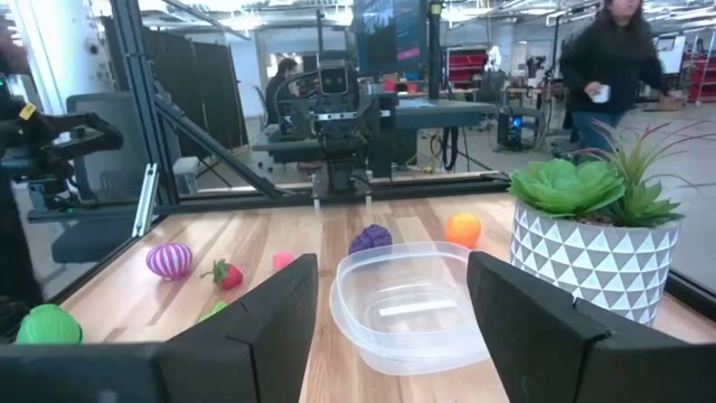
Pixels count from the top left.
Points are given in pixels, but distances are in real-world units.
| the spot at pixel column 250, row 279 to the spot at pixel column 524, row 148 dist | 505.3 centimeters. |
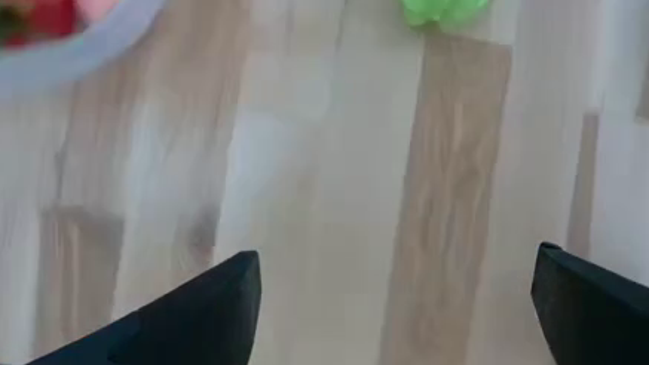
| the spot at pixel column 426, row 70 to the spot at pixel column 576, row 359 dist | 18.1 centimeters. |
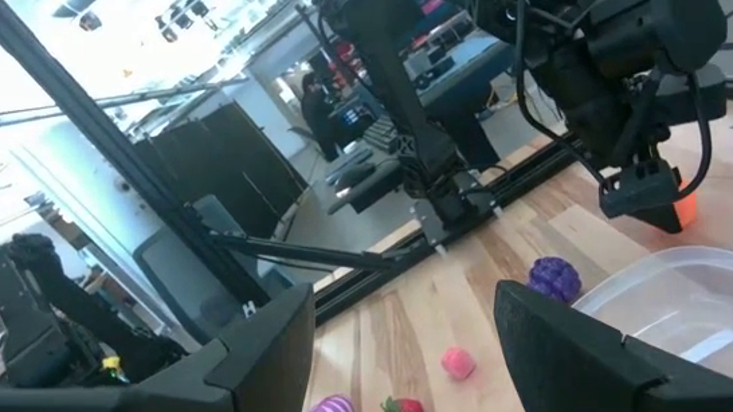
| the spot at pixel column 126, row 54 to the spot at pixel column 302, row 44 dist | 168.7 centimeters. |
